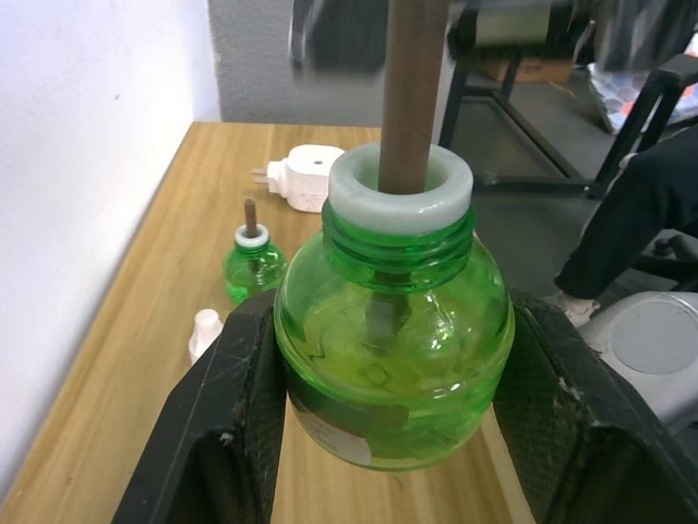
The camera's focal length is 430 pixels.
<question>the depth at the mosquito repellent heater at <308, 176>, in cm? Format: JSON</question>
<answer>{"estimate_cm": 36.5}</answer>
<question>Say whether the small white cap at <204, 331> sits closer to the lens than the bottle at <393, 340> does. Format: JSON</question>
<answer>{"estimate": false}</answer>
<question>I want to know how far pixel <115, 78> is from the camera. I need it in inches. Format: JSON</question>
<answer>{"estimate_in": 12.8}</answer>
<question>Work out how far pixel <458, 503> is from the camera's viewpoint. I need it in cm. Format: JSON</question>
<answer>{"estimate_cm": 20.4}</answer>
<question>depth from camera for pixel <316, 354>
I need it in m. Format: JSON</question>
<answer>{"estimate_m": 0.069}</answer>
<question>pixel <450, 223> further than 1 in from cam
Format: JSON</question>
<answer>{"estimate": true}</answer>
